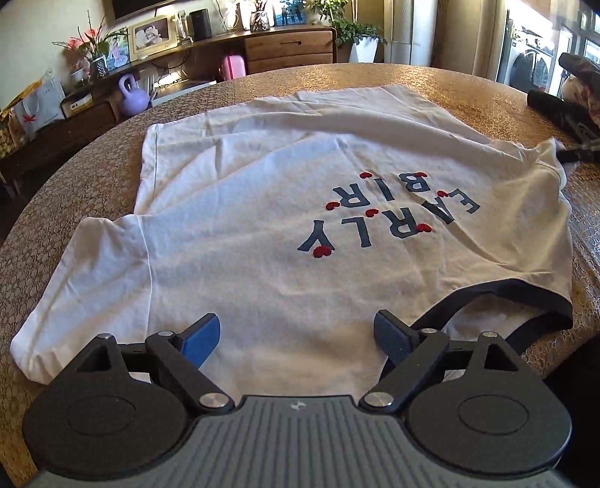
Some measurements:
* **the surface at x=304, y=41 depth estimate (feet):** 4
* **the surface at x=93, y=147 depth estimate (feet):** 1
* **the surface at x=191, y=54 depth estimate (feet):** 4
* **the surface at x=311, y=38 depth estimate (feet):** 4
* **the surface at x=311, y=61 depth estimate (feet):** 4
